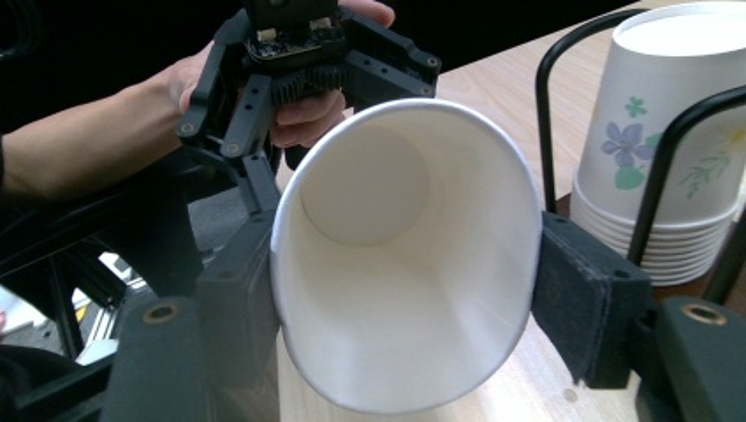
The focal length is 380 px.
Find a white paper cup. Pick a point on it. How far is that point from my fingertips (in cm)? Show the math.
Where the fingertips would meet: pixel (402, 232), depth ≈ 11.2 cm
White paper cup: pixel (407, 232), depth ≈ 15.2 cm
Forward = object depth − fingertip depth = 15.2 − 11.2 = 4.0 cm
Right of the fingertips ≈ 0.5 cm
Down from the fingertips ≈ 0.2 cm
Distance = √(forward² + right² + down²) = √(4.0² + 0.5² + 0.2²) = 4.0 cm
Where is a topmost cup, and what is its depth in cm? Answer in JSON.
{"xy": [676, 53], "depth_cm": 14.0}
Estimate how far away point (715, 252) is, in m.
0.195
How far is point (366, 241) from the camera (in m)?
0.154
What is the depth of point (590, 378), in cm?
7.2
